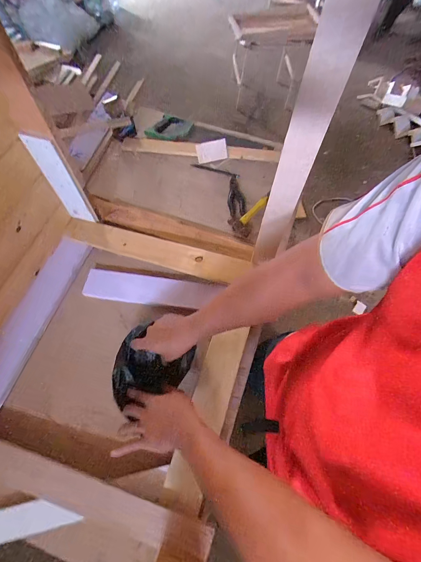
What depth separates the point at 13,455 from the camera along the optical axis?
546mm

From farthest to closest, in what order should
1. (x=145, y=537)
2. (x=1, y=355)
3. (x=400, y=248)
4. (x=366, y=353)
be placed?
(x=1, y=355), (x=145, y=537), (x=366, y=353), (x=400, y=248)

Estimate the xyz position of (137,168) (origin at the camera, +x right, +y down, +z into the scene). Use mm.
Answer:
(-272, -419, 1026)

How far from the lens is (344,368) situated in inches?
13.16

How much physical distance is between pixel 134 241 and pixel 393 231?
625 millimetres

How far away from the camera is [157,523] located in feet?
1.576

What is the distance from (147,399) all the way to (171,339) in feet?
0.403

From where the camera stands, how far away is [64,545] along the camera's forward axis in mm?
517

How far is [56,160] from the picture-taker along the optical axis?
0.595 meters

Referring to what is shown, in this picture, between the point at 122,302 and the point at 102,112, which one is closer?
the point at 122,302

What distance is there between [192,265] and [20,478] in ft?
1.839

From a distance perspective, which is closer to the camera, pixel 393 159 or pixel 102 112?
pixel 393 159

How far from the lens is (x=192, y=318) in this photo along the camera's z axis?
537 mm

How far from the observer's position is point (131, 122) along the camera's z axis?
93.2 centimetres

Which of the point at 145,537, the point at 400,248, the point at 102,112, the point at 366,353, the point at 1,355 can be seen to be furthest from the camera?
the point at 102,112

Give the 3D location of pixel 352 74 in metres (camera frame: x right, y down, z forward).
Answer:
(0.177, -0.256, 0.338)

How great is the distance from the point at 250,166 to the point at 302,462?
2.781ft

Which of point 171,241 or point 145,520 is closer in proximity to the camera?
point 145,520

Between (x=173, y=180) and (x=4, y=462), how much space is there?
929 millimetres

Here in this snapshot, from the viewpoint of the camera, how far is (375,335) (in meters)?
0.301

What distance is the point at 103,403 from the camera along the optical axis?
634 mm

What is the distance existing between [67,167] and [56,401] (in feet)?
1.766

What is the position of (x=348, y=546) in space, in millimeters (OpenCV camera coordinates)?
(124, 238, 238)
